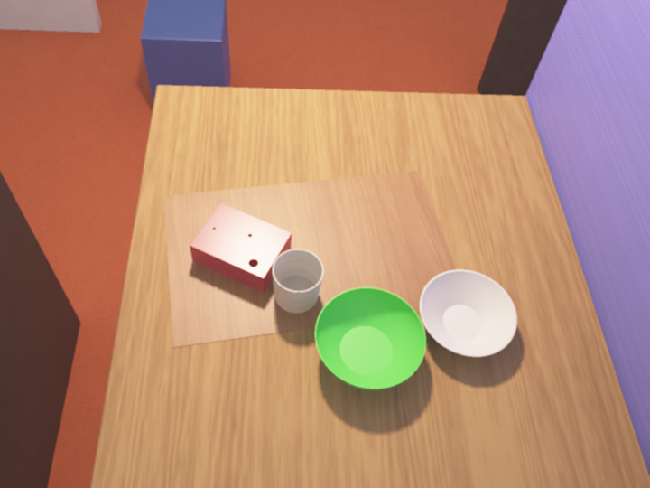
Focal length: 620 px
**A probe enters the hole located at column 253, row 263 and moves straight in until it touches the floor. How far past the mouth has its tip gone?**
1.9 cm.

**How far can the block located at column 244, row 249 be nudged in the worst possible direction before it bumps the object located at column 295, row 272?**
0.8 cm.

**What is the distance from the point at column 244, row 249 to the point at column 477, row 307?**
33.4 cm.

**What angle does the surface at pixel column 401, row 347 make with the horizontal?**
38°.

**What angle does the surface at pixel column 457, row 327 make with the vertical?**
90°.

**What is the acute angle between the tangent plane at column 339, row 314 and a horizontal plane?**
47°.

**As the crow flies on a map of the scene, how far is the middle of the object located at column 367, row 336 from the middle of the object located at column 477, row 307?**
14.3 cm.

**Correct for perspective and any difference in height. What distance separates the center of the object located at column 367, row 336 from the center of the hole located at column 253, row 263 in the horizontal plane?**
18.7 cm.

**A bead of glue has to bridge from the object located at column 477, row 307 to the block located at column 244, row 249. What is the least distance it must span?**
19.9 cm.

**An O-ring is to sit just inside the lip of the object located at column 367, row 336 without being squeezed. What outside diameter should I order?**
13.9 cm.

